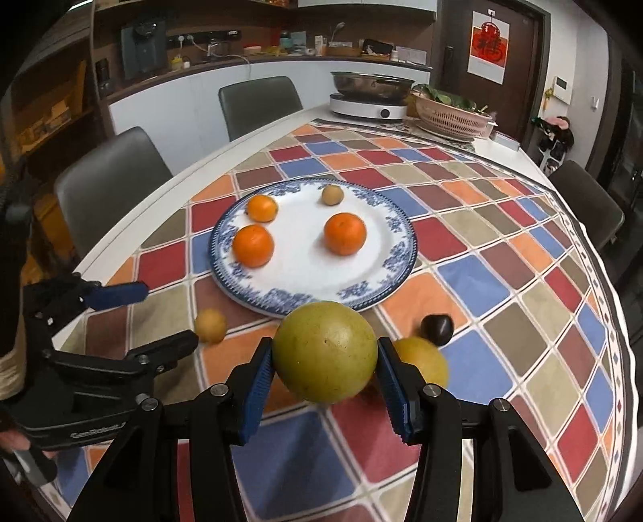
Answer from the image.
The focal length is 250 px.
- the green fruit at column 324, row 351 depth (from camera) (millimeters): 90
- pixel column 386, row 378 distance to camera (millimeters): 91
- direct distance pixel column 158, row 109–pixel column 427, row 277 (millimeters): 1038
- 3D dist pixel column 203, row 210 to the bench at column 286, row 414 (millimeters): not in the image
